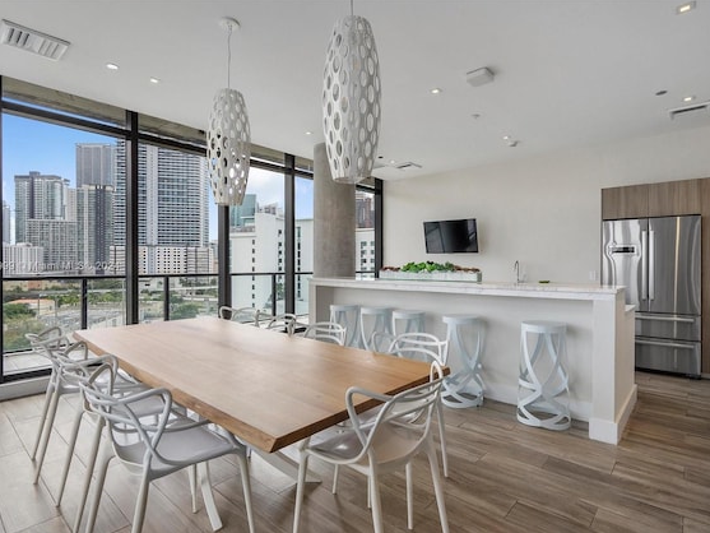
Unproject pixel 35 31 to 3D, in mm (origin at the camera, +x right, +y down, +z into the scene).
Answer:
(-2183, -1607, 2767)

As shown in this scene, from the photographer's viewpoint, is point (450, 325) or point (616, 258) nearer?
point (450, 325)

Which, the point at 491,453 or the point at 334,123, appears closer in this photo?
the point at 334,123

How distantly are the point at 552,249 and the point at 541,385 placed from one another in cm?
329

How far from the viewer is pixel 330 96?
5.68ft

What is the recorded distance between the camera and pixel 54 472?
2381 millimetres

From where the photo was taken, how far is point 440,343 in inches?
91.5

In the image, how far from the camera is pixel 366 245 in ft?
25.8

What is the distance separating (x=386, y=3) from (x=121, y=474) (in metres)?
3.23

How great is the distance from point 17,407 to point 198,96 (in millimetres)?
3159

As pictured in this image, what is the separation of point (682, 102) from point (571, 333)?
2.64m

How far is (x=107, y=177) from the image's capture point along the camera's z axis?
433cm

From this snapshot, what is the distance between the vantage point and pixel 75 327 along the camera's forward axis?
4202 mm

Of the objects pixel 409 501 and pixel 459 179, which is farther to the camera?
pixel 459 179

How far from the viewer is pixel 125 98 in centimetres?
391

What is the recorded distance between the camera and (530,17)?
251 centimetres

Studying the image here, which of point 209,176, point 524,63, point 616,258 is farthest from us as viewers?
point 616,258

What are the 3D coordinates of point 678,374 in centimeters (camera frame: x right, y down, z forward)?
(358, 119, 429)

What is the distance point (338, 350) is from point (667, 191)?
4.32 meters

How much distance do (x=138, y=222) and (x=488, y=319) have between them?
383 centimetres

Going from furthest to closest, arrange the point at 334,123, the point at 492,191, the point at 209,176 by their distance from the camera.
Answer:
the point at 492,191
the point at 209,176
the point at 334,123

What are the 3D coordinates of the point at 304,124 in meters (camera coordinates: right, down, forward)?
(-0.58, -1.64, 4.59)

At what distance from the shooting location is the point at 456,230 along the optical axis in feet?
21.6
